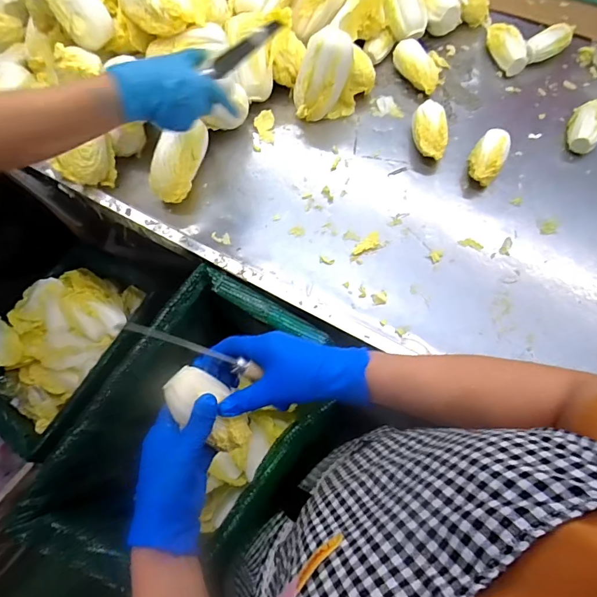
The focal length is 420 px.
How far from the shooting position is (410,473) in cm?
28.2

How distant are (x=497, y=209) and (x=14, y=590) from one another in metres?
1.506

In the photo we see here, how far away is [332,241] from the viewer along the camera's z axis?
65.1cm

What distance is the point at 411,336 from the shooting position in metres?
0.580

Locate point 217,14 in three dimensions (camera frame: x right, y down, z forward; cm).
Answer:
(-13.2, -46.2, 68.5)

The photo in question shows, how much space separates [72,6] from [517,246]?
30.14 inches

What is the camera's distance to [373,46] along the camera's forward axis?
79.7cm

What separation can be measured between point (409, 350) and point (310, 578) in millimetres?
353

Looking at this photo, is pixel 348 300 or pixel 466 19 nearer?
pixel 348 300

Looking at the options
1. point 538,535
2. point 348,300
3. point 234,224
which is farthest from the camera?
point 234,224

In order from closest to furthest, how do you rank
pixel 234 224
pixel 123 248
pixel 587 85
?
pixel 234 224 → pixel 587 85 → pixel 123 248

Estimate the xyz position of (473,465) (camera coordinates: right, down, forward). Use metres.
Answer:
(0.104, 0.100, 0.245)

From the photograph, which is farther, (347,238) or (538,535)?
(347,238)

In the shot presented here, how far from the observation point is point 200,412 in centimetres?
37.9

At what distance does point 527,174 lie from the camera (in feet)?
2.297

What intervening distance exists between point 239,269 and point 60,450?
1.048 ft

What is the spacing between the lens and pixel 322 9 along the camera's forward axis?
766mm

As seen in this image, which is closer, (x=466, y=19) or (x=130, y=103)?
(x=130, y=103)

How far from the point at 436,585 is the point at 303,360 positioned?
21.3 cm

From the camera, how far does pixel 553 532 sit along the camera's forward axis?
18.5 cm

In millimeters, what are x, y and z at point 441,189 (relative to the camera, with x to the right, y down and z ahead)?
(241, -184, 698)

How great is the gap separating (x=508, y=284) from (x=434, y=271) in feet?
0.361

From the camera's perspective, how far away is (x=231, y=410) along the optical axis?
0.390 m
